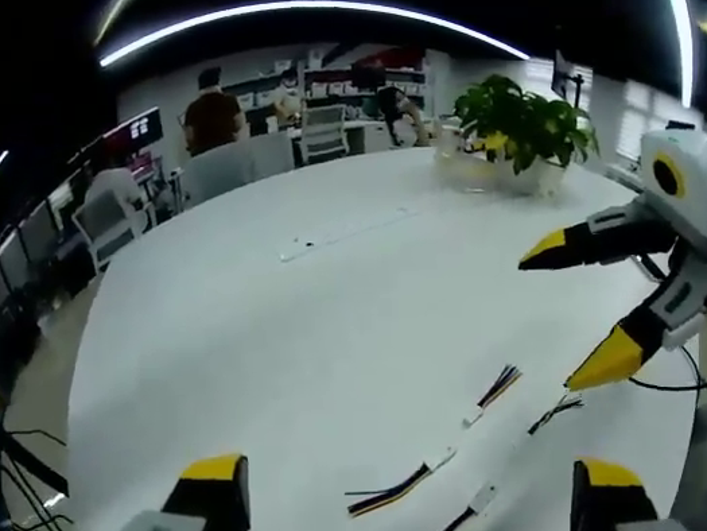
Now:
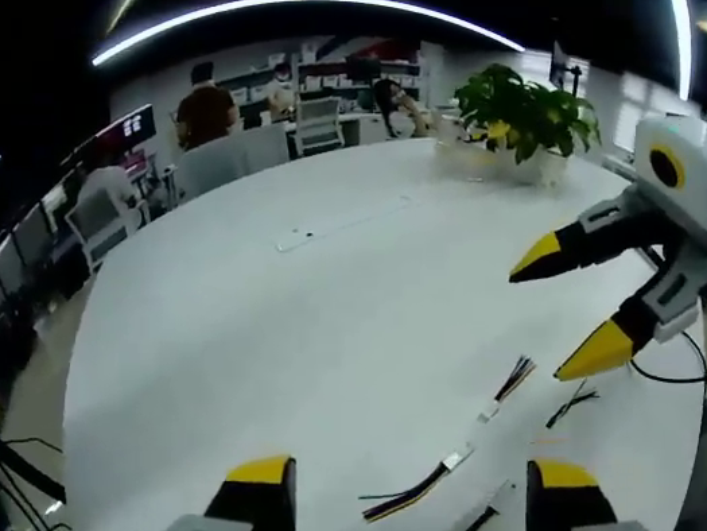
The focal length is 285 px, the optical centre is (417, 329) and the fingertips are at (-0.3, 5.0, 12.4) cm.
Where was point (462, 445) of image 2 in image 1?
[444, 448]
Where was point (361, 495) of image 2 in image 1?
[347, 491]
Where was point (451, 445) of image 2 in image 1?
[435, 449]
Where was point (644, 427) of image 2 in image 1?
[632, 435]
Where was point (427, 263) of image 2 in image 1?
[423, 273]
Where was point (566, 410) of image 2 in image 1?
[549, 417]
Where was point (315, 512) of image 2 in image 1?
[303, 506]
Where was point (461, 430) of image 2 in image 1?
[446, 435]
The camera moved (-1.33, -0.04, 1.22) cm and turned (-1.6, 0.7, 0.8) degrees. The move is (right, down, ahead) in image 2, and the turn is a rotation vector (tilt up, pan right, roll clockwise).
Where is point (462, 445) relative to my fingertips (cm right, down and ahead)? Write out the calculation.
In image 1: (444, 448)
Lens distortion: too large to triangulate
Depth ≈ 19.8 cm
Right of the camera ≈ 3.4 cm
Down from the camera ≈ 8.6 cm
Offset = (right, down, depth) - fingertips = (3.4, 8.6, 19.8) - (-0.3, 5.0, 12.4) = (3.7, 3.6, 7.4) cm
Between the fingers? no
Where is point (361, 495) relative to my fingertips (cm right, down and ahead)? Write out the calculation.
In image 1: (347, 491)
Lens distortion: too large to triangulate
Depth ≈ 16.9 cm
Right of the camera ≈ -3.8 cm
Down from the camera ≈ 11.4 cm
Offset = (right, down, depth) - fingertips = (-3.8, 11.4, 16.9) - (-0.3, 5.0, 12.4) = (-3.5, 6.4, 4.5) cm
Between the fingers? no
